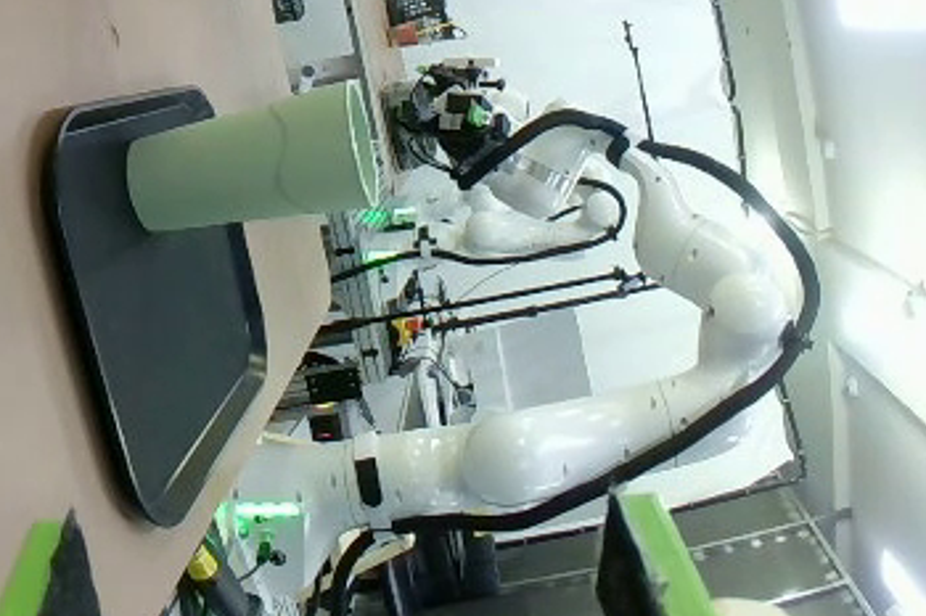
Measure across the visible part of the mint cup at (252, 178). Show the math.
Physical size ~ 6.9 cm
Endpoints: (244, 112), (257, 217)
Apparent size = sqrt((257 - 244)**2 + (217 - 112)**2) = 106 px
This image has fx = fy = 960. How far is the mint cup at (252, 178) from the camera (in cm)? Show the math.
Distance from the camera = focal length * physical size / apparent size = 960 * 6.9 / 106 = 62.5 cm
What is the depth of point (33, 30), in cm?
52.9
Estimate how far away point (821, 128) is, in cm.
397.5
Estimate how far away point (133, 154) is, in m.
0.633
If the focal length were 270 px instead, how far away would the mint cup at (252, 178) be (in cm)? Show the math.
Distance from the camera = focal length * physical size / apparent size = 270 * 6.9 / 106 = 17.6 cm
